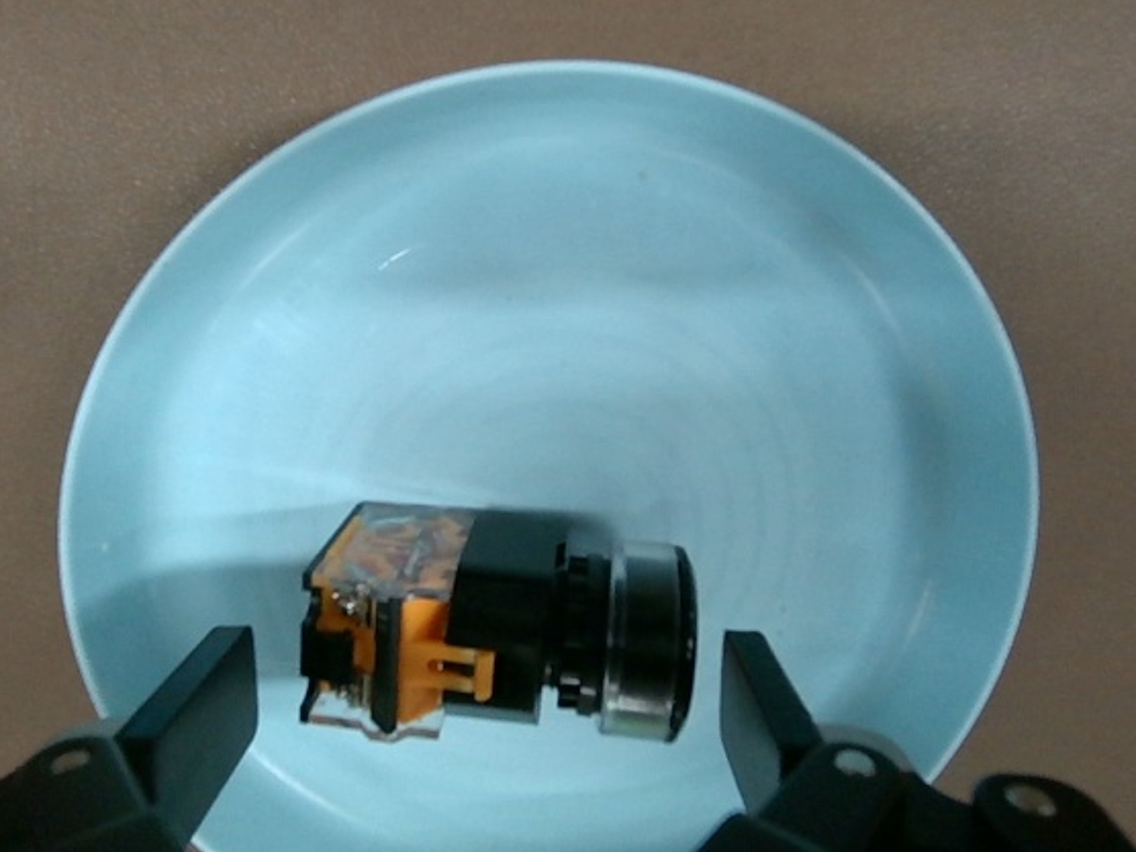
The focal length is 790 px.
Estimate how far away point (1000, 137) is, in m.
0.16
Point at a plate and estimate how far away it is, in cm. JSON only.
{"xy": [609, 293], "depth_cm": 15.5}
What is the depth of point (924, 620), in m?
0.17
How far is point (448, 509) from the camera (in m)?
0.16
